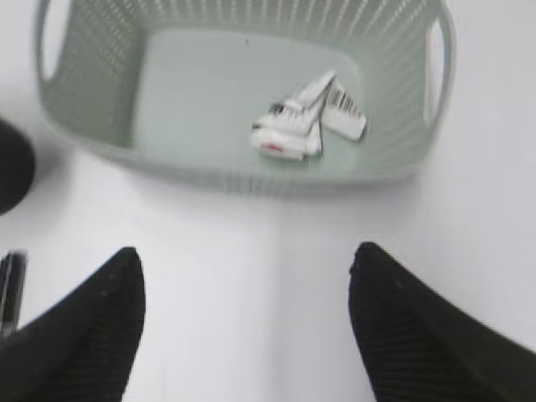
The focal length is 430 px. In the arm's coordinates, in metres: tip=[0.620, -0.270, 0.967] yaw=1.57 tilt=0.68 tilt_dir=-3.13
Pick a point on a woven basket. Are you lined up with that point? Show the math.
Woven basket: at (225, 170)
Going straight down, the gripper lands at: (247, 294)
Offset right in the image ≈ -0.011 m
Offset up in the image ≈ 0.059 m
Image right, in the arm's axes = (cos(yaw), sin(yaw)) = (cos(1.57), sin(1.57)) = (0.001, 1.000)
Image up, in the arm's axes = (-sin(yaw), cos(yaw)) = (-1.000, 0.001)
Move = offset right * image right + offset up * image up = -0.011 * (0.001, 1.000) + 0.059 * (-1.000, 0.001) = (-0.059, -0.011) m
New position = tip + move = (0.620, -0.270) + (-0.059, -0.011) = (0.561, -0.281) m
Length of the move = sqrt((-0.059)^2 + (-0.011)^2) = 0.060 m
Lined up (within 0.02 m)? 0.060 >= 0.02, so no
